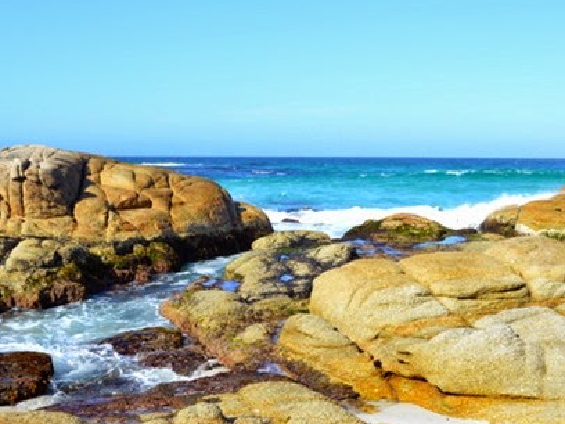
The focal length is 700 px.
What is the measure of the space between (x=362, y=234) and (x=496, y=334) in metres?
17.2

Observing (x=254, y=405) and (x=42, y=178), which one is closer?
(x=254, y=405)

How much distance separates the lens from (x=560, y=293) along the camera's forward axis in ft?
42.5

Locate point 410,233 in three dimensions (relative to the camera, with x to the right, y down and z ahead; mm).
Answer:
(5068, 851, 27523)

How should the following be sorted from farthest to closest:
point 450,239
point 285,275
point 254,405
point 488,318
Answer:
1. point 450,239
2. point 285,275
3. point 488,318
4. point 254,405

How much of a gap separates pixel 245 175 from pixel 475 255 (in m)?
62.6

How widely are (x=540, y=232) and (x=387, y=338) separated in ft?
57.9

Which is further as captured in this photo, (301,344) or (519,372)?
(301,344)

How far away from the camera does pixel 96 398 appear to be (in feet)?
38.0

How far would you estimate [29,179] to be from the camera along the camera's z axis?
2200cm

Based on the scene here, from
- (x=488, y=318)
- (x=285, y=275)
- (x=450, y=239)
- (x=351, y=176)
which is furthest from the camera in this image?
(x=351, y=176)

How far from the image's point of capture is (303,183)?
218 feet

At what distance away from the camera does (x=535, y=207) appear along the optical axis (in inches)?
1146

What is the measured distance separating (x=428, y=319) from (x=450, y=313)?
43 cm

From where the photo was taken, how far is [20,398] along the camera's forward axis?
458 inches

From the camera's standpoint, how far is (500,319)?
464 inches

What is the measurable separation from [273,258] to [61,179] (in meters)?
7.59

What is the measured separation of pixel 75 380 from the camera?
1263 cm

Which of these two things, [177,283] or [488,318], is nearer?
[488,318]

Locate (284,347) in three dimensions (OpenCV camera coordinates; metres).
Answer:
(0.04, 2.54, 13.10)

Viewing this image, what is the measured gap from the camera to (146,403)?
1076 cm

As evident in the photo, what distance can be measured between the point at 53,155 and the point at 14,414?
17.0 m

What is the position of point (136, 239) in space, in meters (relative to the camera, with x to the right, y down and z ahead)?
(-4.54, 0.85, 21.99)
